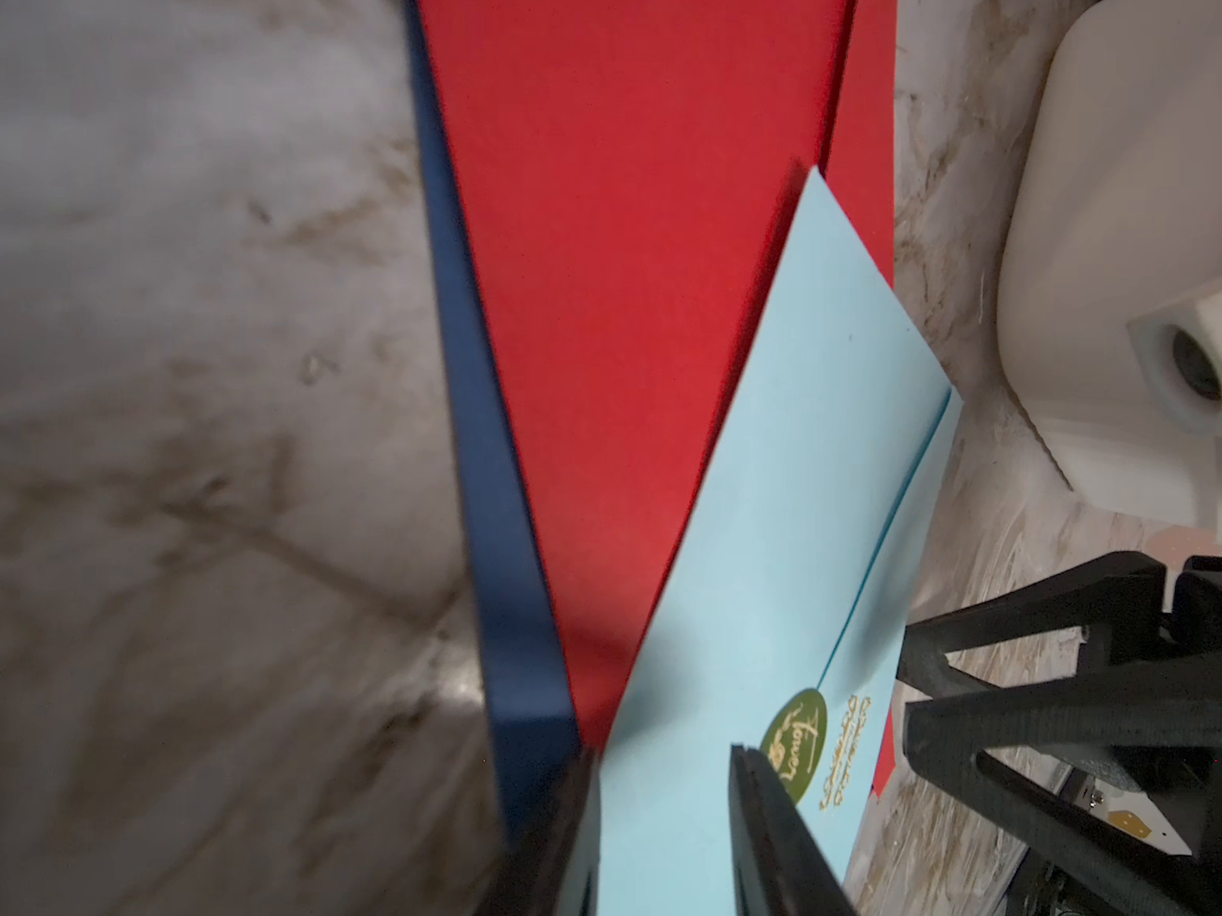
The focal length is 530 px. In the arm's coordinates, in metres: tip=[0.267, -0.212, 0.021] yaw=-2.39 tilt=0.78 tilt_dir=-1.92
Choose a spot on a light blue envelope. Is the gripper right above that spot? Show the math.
Light blue envelope: pixel (782, 607)
Going straight down, the gripper lands at: (638, 751)
Offset right in the picture ≈ 0.043 m
Offset up in the picture ≈ 0.016 m
Picture right, in the arm's axes = (cos(yaw), sin(yaw)) = (cos(-2.39), sin(-2.39)) = (-0.731, -0.683)
Picture up, in the arm's axes = (-sin(yaw), cos(yaw)) = (0.683, -0.731)
Move = offset right × picture right + offset up × picture up = 0.043 × (-0.731, -0.683) + 0.016 × (0.683, -0.731) = (-0.021, -0.041) m
New position = tip + move = (0.267, -0.212) + (-0.021, -0.041) = (0.246, -0.253) m
Distance to move = √((-0.021)² + (-0.041)²) = 0.046 m
Lined up (within 0.02 m)? 0.046 ≥ 0.02, so no
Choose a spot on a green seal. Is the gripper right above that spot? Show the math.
Green seal: pixel (793, 741)
Going straight down, the gripper lands at: (638, 751)
Offset right in the picture ≈ 0.051 m
Offset up in the picture ≈ -0.020 m
Picture right, in the arm's axes = (cos(yaw), sin(yaw)) = (cos(-2.39), sin(-2.39)) = (-0.731, -0.683)
Picture up, in the arm's axes = (-sin(yaw), cos(yaw)) = (0.683, -0.731)
Move = offset right × picture right + offset up × picture up = 0.051 × (-0.731, -0.683) + (-0.020) × (0.683, -0.731) = (-0.051, -0.020) m
New position = tip + move = (0.267, -0.212) + (-0.051, -0.020) = (0.216, -0.232) m
Distance to move = √((-0.051)² + (-0.020)²) = 0.055 m
Lined up (within 0.02 m)? 0.055 ≥ 0.02, so no
